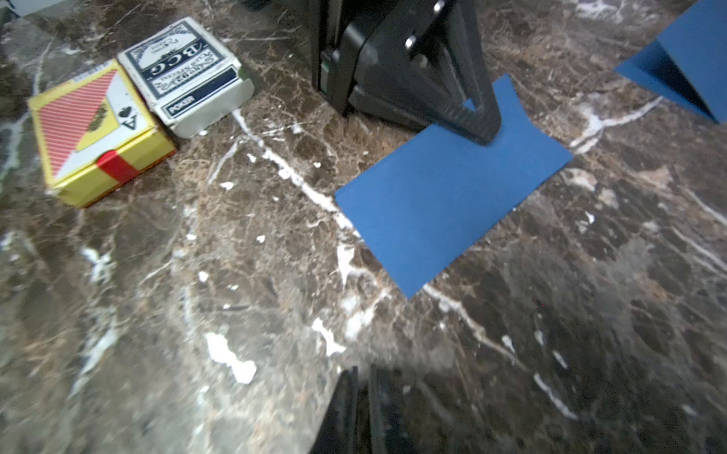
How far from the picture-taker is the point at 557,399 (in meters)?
0.098

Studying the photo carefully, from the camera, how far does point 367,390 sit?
4.14 inches

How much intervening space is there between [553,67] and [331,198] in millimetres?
175

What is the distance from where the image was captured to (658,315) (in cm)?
10.7

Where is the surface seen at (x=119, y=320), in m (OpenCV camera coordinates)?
(-0.122, 0.041, 0.129)

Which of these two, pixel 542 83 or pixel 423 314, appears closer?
pixel 423 314

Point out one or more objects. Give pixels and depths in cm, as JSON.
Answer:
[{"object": "blue paper", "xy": [453, 197], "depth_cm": 13.2}]

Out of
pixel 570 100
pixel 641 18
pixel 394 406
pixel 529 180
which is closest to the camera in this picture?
pixel 394 406

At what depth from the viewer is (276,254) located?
136 millimetres

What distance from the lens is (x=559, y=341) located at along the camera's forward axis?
10.6 centimetres

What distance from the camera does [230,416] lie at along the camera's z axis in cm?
10.6

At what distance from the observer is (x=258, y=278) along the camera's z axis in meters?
0.131

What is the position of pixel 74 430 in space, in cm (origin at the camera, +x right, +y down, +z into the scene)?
(-12.3, 7.9, 11.0)

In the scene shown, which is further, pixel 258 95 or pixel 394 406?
pixel 258 95

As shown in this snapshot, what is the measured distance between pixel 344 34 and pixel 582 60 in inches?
6.89

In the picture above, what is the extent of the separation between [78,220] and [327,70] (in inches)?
6.96

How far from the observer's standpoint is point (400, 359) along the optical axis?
0.358ft

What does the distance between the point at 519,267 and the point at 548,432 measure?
0.060 m
